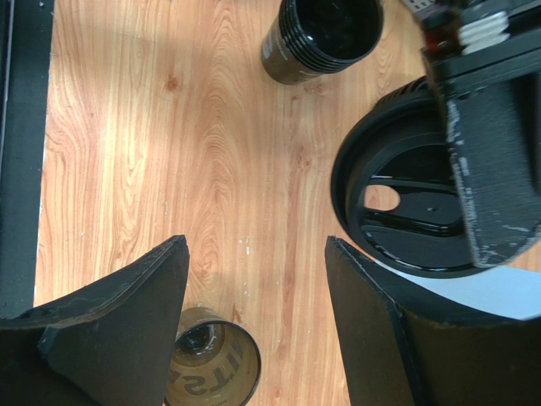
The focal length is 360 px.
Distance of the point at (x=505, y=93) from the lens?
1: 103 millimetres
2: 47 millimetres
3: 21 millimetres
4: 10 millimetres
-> 1
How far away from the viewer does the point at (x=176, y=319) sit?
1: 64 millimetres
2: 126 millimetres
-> 2
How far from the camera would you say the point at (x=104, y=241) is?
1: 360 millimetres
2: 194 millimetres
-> 1
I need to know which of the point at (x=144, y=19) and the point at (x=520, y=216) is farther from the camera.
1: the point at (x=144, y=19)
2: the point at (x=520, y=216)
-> 1
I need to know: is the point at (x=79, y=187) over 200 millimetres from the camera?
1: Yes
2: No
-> 1
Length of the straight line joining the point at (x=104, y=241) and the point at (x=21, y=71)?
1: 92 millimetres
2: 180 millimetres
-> 2
